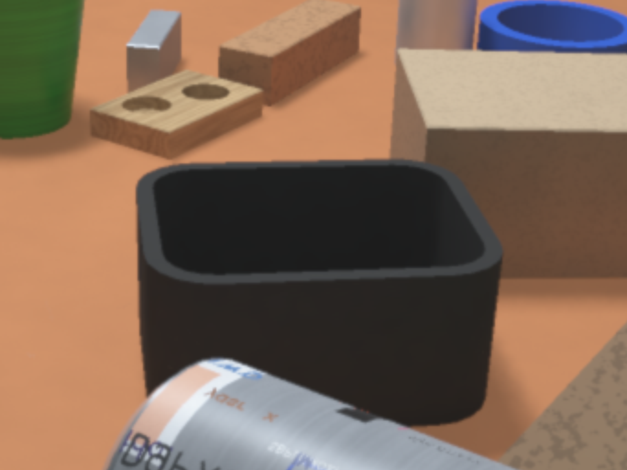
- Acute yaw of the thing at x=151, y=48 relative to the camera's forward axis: 4 degrees
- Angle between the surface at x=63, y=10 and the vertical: 9 degrees
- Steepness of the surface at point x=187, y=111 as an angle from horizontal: 1 degree
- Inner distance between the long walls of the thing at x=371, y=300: 9 centimeters
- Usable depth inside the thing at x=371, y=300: 5 centimeters
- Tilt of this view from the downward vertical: 65 degrees
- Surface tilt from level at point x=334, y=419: 10 degrees
